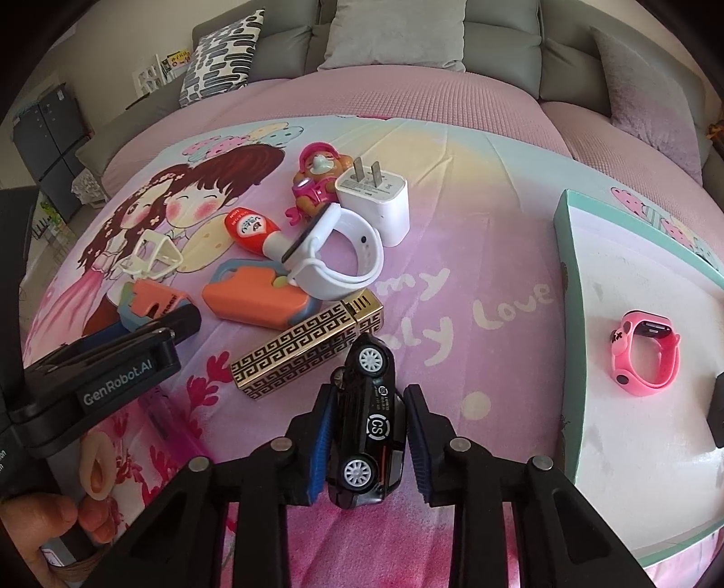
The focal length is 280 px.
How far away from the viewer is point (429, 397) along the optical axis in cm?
12.6

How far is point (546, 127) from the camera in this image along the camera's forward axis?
0.310m

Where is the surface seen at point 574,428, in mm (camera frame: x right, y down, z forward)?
(86, 45, 86)

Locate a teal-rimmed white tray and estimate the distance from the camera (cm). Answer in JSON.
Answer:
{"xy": [565, 294], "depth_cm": 13.4}

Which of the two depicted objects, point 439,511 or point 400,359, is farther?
point 400,359

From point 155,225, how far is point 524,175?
0.377 m

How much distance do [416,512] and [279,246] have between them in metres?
0.164

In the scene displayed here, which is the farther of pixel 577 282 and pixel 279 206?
pixel 279 206

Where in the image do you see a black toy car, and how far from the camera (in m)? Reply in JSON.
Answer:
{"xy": [371, 429], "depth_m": 0.094}

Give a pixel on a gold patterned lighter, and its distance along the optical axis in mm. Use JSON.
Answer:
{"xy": [307, 348], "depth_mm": 124}

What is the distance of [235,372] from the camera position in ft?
0.392

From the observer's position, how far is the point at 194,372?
0.141 metres

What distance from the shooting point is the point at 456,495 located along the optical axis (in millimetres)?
63

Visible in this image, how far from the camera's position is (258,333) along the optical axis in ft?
0.493

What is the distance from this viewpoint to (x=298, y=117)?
1.119ft

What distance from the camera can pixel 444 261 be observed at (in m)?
0.163

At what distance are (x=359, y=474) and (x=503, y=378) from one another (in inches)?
3.31

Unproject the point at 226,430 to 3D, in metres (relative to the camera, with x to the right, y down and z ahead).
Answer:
(-0.073, 0.058, 0.123)

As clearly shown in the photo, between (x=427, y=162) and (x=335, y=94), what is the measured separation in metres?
0.337

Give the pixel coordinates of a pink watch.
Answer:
(642, 353)
